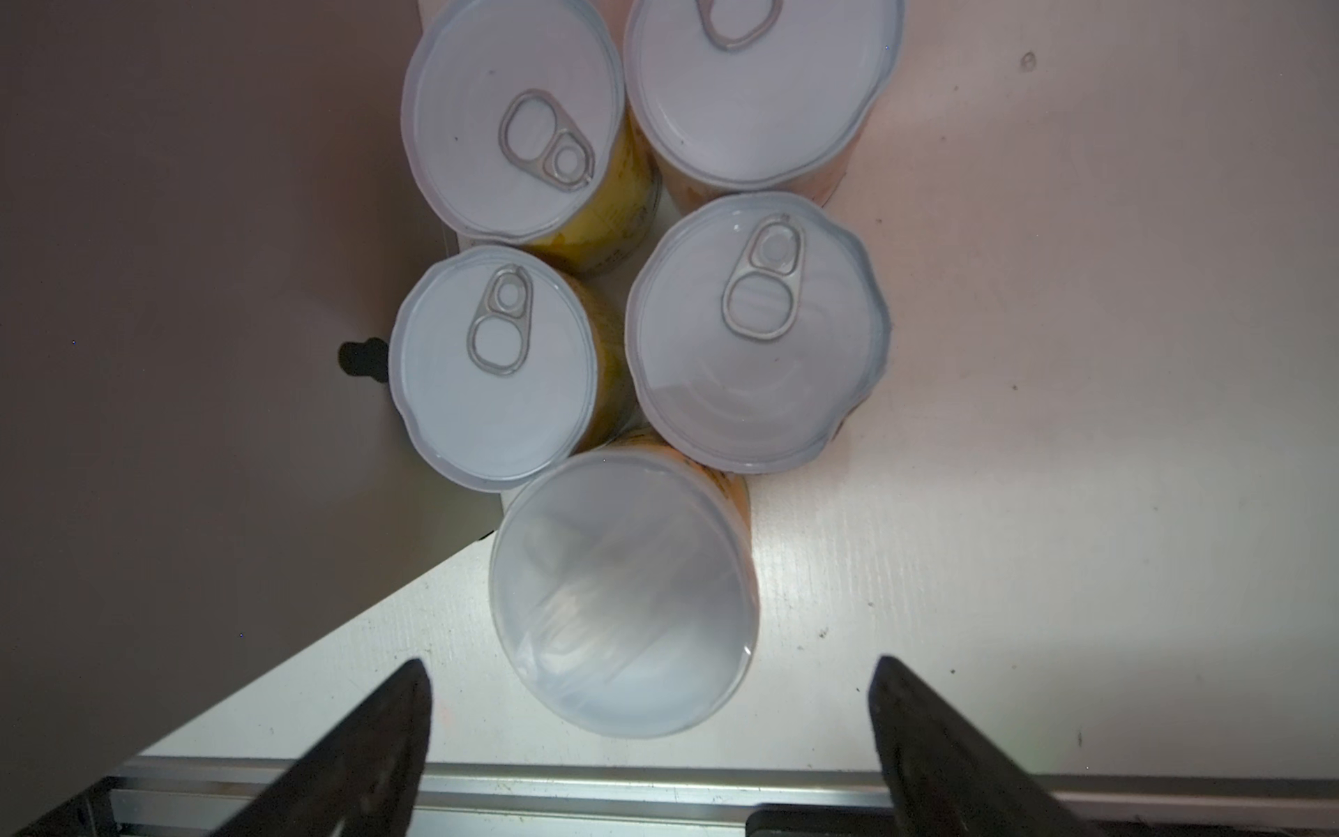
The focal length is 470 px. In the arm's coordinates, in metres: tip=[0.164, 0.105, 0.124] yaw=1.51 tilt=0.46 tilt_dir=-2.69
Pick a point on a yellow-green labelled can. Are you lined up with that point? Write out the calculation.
Yellow-green labelled can: at (532, 167)
Going straight down, the gripper lands at: (662, 618)
Offset right in the image: about -0.045 m
Offset up in the image: about 0.120 m
Image right, in the arm's axes = (cos(yaw), sin(yaw)) = (cos(1.51), sin(1.51)) = (0.061, 0.998)
Image up, in the arm's axes = (-sin(yaw), cos(yaw)) = (-0.998, 0.061)
Move = offset right * image right + offset up * image up = -0.045 * (0.061, 0.998) + 0.120 * (-0.998, 0.061) = (-0.123, -0.038) m
Target = tip + move = (0.164, 0.105) + (-0.123, -0.038) = (0.041, 0.067) m
Length of the move = sqrt((-0.123)^2 + (-0.038)^2) = 0.129 m
Lined up (within 0.02 m)? 0.129 >= 0.02, so no
